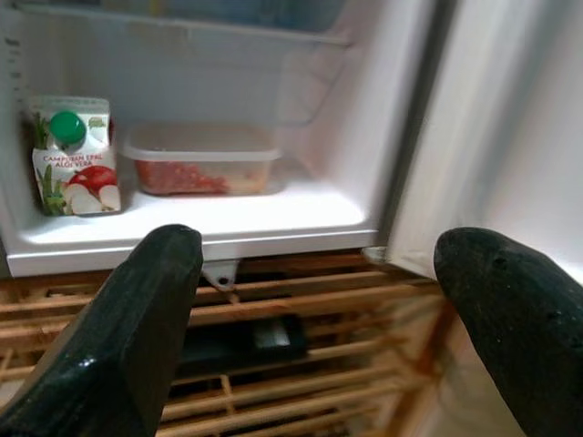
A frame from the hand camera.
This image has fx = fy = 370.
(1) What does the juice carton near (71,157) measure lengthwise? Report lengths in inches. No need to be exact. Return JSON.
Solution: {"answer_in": 4}
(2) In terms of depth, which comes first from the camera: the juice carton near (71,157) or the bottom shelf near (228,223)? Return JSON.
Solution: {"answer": "juice carton"}
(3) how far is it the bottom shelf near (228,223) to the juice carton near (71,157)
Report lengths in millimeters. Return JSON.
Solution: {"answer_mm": 156}
